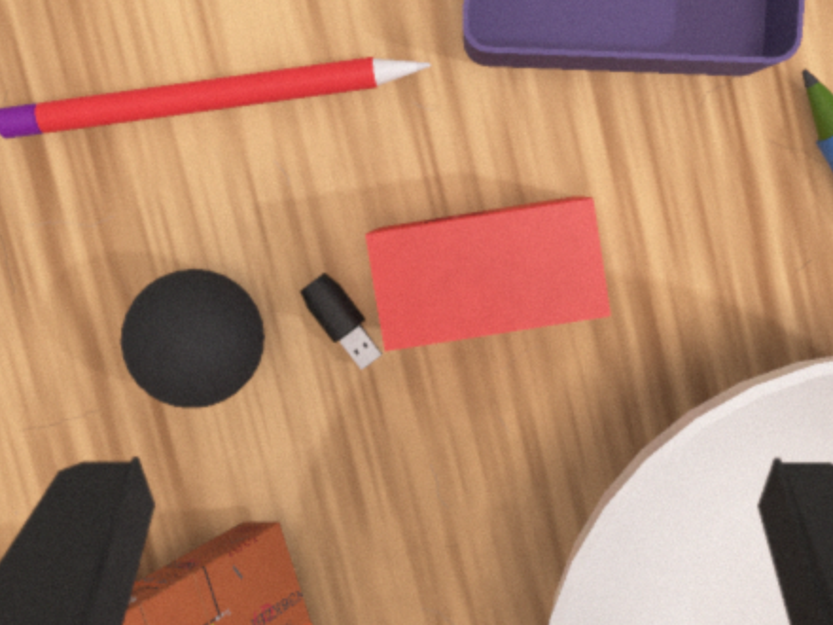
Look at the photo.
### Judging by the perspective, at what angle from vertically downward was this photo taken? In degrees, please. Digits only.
8

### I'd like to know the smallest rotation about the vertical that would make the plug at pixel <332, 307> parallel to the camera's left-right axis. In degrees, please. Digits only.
53

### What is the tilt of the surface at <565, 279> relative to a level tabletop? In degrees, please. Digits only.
0

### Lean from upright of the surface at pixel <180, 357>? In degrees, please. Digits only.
82

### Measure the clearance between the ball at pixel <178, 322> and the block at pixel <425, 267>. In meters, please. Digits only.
0.038

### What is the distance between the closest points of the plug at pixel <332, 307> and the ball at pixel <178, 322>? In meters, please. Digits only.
0.015

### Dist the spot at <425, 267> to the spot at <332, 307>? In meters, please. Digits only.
0.045

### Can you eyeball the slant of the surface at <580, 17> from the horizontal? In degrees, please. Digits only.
0

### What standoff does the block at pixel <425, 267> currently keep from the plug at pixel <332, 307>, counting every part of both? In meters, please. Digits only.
0.006

